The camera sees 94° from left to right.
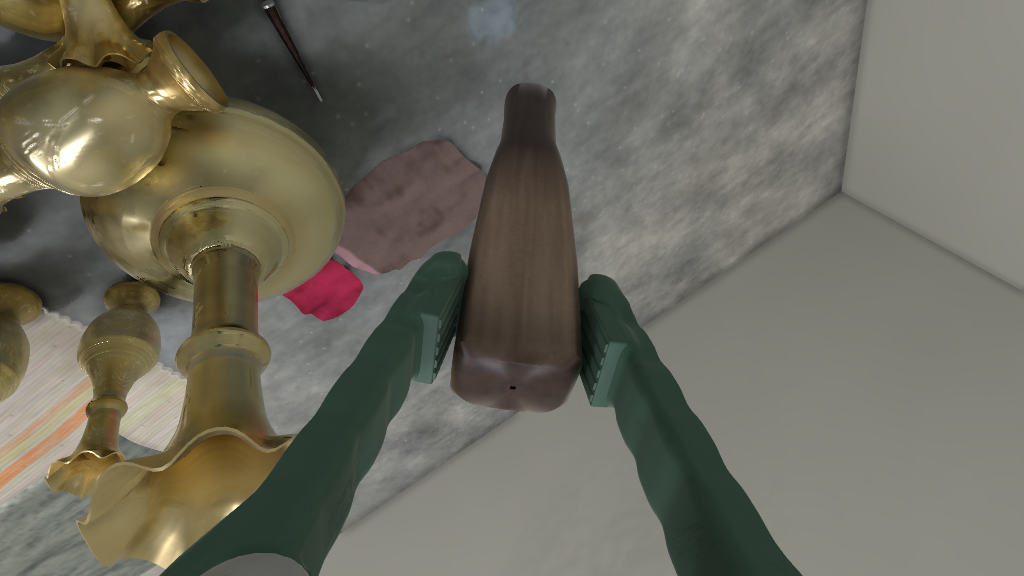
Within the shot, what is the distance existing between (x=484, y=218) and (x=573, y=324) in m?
0.059

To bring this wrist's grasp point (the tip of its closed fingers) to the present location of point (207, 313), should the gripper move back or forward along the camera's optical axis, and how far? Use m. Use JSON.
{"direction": "forward", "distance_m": 0.193}

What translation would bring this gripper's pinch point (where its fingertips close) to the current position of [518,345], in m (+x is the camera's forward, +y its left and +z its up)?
(-0.033, 0.000, -0.011)

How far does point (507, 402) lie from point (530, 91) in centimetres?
19.3

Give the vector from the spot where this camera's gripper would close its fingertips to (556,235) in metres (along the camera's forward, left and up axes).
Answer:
(0.007, -0.015, 0.027)

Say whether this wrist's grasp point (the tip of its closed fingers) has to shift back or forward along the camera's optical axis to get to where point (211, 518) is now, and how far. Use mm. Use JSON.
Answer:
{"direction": "forward", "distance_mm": 137}

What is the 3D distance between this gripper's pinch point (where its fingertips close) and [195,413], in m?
0.247

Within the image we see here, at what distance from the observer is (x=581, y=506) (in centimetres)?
104.1

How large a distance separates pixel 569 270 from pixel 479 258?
0.033m

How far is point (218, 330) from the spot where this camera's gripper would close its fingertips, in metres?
0.276

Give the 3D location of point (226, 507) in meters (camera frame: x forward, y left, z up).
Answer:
(0.319, 0.192, -0.147)

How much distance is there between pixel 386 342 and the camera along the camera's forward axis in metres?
0.122

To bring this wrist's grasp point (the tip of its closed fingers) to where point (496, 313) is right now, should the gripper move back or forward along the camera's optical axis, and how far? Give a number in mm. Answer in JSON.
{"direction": "back", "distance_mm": 25}

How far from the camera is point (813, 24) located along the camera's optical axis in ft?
2.701

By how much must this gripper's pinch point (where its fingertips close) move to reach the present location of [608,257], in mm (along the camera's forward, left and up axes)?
(815, -199, 70)

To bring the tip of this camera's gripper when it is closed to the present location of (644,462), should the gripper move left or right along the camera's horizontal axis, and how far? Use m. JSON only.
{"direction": "right", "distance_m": 0.031}

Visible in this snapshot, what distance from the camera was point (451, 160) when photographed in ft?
2.302

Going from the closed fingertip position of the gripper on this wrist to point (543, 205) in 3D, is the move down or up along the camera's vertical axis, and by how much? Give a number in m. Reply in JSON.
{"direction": "up", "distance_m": 0.040}

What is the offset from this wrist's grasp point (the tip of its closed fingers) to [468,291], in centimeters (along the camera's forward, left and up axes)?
(-1.8, 1.7, 0.5)

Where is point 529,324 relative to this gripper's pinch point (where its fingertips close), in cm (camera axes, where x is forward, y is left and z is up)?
(-2.6, -0.3, -0.5)
